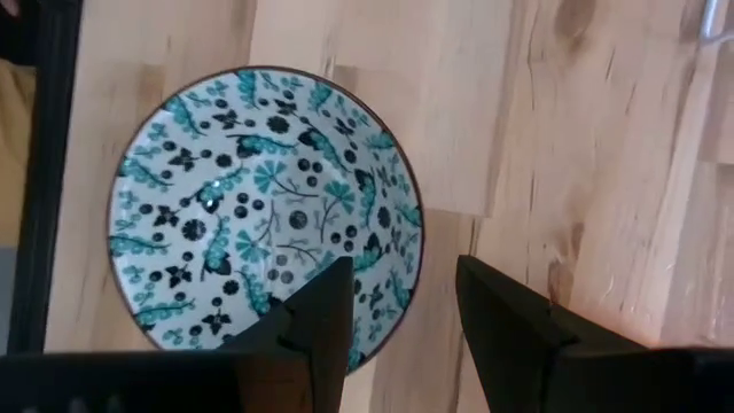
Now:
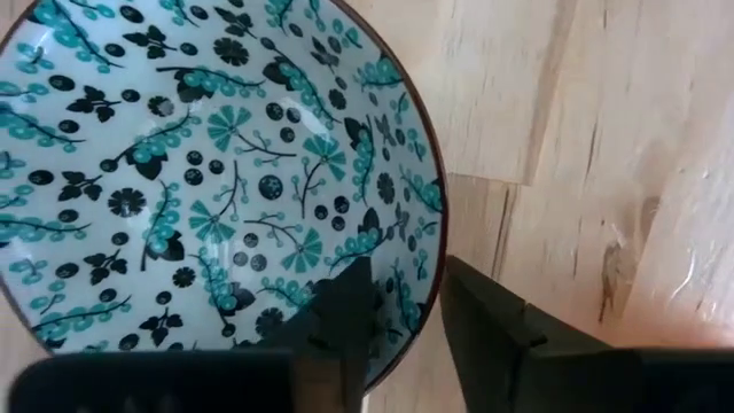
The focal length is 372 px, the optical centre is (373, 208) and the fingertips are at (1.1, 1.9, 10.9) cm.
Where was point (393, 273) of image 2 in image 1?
[390, 275]
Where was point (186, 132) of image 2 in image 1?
[238, 179]
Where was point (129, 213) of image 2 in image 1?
[194, 238]
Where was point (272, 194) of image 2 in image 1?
[299, 225]
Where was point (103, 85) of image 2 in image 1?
[192, 147]
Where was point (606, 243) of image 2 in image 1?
[548, 260]
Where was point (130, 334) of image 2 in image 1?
[196, 325]
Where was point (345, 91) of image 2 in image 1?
[356, 151]
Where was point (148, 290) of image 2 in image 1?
[206, 295]
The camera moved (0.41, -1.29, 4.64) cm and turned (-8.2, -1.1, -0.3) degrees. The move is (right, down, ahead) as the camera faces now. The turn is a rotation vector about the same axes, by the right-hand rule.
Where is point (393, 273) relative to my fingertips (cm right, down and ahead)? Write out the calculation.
Same point in image 1: (390, 275)
Lens distortion: small
Without the rotation = (390, 275) rotated by (8.2, 1.1, 0.3) degrees = (397, 221)
Parallax in y = 221 - 273 = -52 px
Pixels from centre = 221 - 208 = 13 px
Depth = (focal length · move down - pixels from centre · move ahead) / parallax = (372 · (-1.29) - 13 · 4.64) / (-52) = (-479.88 - 60.32) / (-52) = -540.2 / (-52) = 10.4 cm
Right of the camera = (x - centre x) · depth / focal length = (393 - 373) · 10.4 / 372 = 0.6 cm
Down from the camera = (y - centre y) · depth / focal length = (273 - 208) · 10.4 / 372 = 1.8 cm
Offset = (right, down, depth) - fingertips = (0.6, 1.8, 10.4) - (1.1, 1.9, 10.9) = (-0.5, -0.1, -0.5) cm
Between the fingers? yes
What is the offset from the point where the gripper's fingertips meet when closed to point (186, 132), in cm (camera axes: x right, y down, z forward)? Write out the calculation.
Same point in image 1: (238, 179)
Lens distortion: small
Without the rotation = (238, 179) rotated by (8.2, 1.1, 0.3) degrees = (243, 124)
Parallax in x = 243 - 186 = 57 px
Pixels from centre = 243 - 373 = -130 px
Depth = (focal length · move right - pixels from centre · move ahead) / parallax = (372 · 0.41 - (-130) · 4.64) / 57 = (152.52 - (-603.2)) / 57 = 755.72 / 57 = 13.3 cm
Right of the camera = (x - centre x) · depth / focal length = (186 - 373) · 13.3 / 372 = -6.7 cm
Down from the camera = (y - centre y) · depth / focal length = (132 - 208) · 13.3 / 372 = -2.7 cm
Offset = (right, down, depth) - fingertips = (-6.7, -2.7, 13.3) - (1.1, 1.9, 10.9) = (-7.8, -4.6, 2.4) cm
Between the fingers? no
